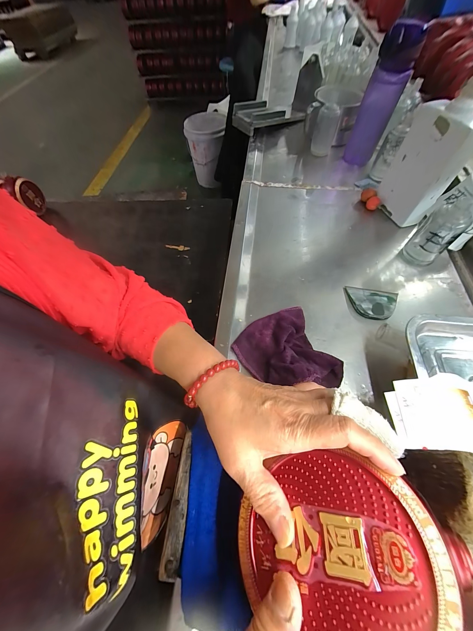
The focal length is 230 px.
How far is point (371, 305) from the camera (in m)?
0.37
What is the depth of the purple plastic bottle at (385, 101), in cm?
52.4
